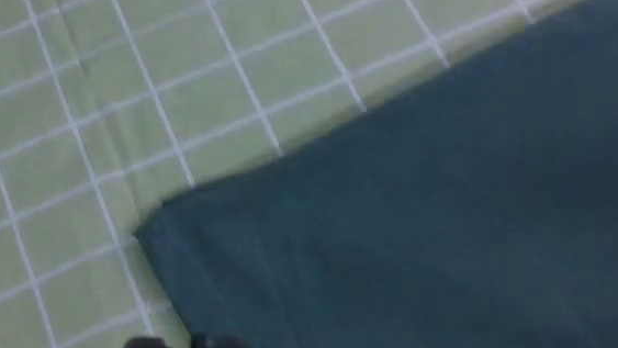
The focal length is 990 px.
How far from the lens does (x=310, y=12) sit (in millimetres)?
524

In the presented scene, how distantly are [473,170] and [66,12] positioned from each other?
0.792ft

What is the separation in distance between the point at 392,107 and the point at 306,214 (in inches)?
2.67

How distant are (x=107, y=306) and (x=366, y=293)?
127 millimetres

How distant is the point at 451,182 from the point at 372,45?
0.086 m

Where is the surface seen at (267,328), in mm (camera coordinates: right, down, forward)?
(-20, 73, 467)

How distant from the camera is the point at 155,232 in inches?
19.25

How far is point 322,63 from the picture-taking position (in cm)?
51.3

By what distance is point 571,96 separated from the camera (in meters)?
0.480

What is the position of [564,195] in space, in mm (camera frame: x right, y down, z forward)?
(112, 10, 462)

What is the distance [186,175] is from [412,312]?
0.133 m

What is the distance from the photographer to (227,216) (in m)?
0.490

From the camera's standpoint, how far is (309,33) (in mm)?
520

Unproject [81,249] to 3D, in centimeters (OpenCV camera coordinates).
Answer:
(-11.6, 3.9, 49.7)

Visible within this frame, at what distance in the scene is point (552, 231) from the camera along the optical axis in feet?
1.504

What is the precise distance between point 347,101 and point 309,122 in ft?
0.071

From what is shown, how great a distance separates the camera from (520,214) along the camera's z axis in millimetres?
465

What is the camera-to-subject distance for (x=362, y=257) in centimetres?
47.2
